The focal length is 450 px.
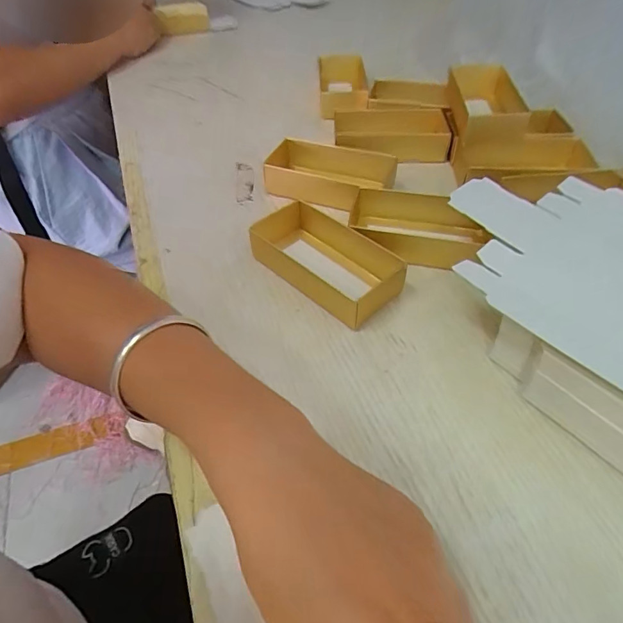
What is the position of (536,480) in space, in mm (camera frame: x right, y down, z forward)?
(123, 92, 245)

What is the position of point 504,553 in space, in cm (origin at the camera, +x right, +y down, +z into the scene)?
(9.5, 12.0, 22.2)

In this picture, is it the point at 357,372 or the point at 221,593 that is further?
the point at 357,372

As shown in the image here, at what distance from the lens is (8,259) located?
23.7 cm

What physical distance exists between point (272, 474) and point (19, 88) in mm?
632

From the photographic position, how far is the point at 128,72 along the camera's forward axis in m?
0.628

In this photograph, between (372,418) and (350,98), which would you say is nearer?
(372,418)

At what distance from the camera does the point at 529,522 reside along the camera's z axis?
0.754 feet

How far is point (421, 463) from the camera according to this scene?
25.6 cm

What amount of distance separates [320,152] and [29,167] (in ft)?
1.830

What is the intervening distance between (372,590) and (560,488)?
146 millimetres

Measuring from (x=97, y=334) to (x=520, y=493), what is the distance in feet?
0.782

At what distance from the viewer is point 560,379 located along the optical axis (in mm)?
250

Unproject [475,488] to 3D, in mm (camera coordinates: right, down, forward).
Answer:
(89, 96, 244)

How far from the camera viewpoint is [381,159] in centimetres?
41.5

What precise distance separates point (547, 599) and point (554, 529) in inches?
1.29

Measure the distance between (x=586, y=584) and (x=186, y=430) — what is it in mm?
202

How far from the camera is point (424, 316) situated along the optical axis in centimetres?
32.3

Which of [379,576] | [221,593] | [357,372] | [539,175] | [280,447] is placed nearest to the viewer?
[379,576]

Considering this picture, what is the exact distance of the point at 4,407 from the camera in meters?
1.094

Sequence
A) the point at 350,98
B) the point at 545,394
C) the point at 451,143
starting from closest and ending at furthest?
1. the point at 545,394
2. the point at 451,143
3. the point at 350,98

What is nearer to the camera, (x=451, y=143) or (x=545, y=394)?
(x=545, y=394)

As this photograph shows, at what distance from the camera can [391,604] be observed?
14.8 centimetres
